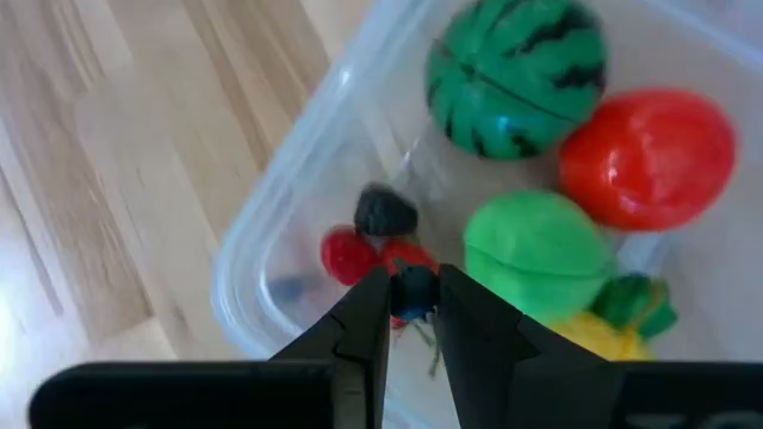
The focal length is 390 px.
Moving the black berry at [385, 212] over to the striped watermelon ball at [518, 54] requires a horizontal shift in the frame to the right.
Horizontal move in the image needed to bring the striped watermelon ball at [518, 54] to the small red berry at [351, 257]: left.
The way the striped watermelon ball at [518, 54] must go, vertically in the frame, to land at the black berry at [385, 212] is down.
